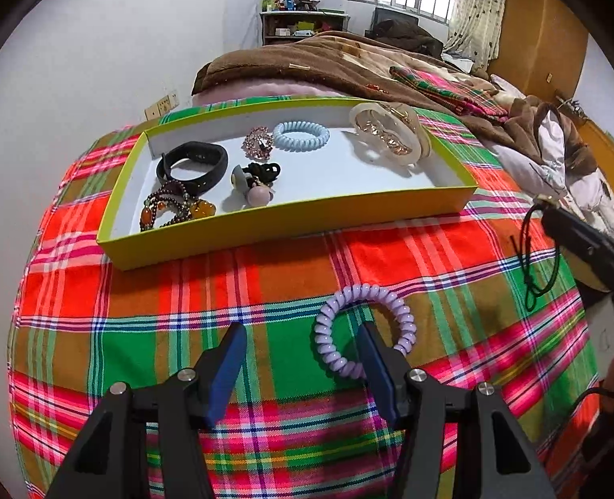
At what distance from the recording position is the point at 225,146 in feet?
0.71

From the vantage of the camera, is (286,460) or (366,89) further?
(366,89)

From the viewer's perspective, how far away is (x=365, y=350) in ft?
0.34

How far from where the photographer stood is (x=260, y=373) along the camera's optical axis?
0.11 m

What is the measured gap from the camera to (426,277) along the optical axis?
0.15 m

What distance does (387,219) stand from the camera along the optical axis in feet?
0.54

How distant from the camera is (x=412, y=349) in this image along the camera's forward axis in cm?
11.8

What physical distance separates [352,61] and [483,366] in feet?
2.37

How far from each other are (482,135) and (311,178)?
0.49 metres

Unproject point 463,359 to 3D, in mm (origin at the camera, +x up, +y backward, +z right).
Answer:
(-65, -116, 96)

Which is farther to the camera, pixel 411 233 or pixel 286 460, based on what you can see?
pixel 411 233

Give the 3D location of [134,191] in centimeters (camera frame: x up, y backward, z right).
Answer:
(5.1, -16.8, -14.6)

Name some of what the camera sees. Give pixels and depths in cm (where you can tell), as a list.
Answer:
- plaid cloth (145,336): 11.4 cm
- purple coil tie (365,292)
- pink ball (257,184): 16.4 cm

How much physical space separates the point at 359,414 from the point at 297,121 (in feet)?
0.85

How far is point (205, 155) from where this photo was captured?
0.19 m

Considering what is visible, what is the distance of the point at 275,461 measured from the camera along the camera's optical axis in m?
0.08

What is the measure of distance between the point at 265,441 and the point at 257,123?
0.26m

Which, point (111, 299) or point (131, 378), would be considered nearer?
point (131, 378)
